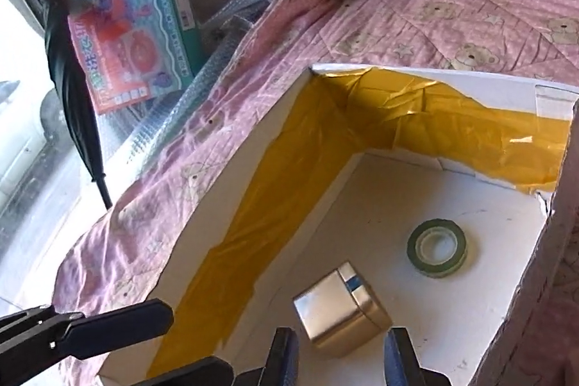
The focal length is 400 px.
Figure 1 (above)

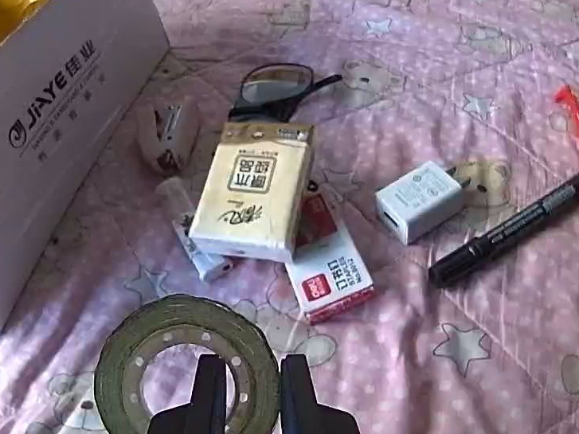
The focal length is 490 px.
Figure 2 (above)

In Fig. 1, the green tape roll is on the right.
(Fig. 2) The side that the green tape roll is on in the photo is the left.
